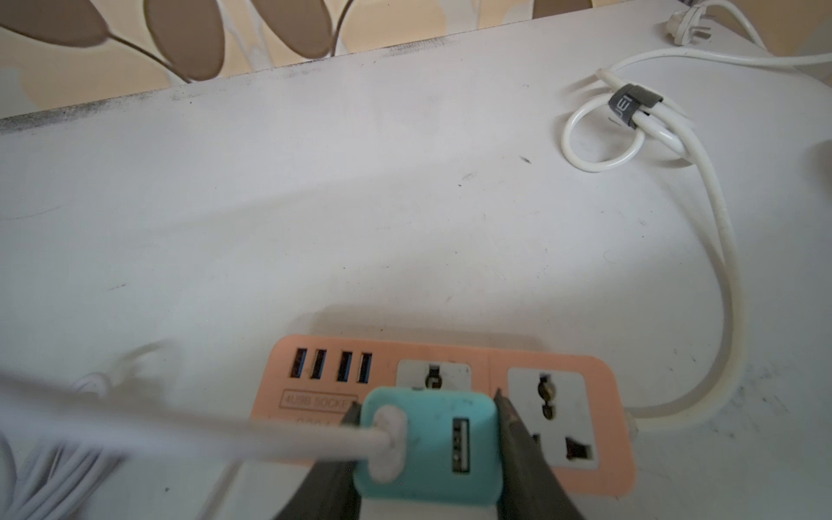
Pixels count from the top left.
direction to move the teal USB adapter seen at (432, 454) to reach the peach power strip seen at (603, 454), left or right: right
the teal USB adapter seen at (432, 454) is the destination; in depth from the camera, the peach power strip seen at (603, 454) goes closer
